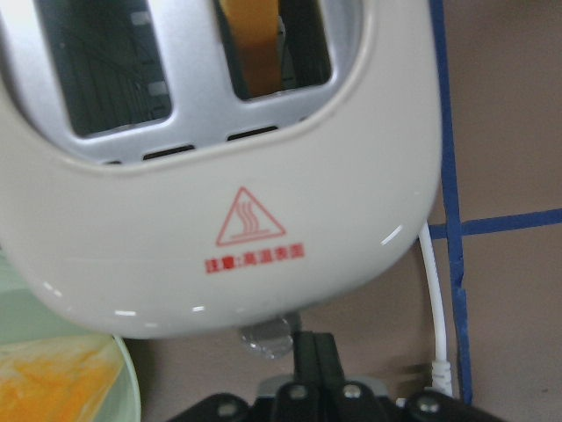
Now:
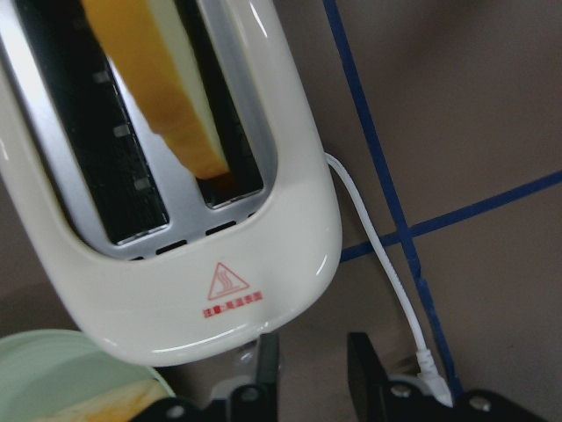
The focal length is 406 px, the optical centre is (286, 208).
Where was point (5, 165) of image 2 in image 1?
out of view
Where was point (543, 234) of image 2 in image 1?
out of view
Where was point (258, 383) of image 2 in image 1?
on the gripper
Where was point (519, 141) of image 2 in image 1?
out of view
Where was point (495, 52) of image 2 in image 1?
out of view
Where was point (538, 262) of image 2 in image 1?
out of view
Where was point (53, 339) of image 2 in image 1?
out of view
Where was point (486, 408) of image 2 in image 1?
on the gripper
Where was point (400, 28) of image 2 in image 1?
out of view
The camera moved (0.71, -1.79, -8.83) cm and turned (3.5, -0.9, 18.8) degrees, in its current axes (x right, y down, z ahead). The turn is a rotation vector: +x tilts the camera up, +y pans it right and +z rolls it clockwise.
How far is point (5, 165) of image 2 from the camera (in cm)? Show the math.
Same point in image 1: out of view, so can't triangulate
Depth by eye ≈ 18.2 cm
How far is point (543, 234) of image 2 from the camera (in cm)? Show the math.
Same point in image 1: out of view, so can't triangulate
Depth by eye ≈ 36.1 cm
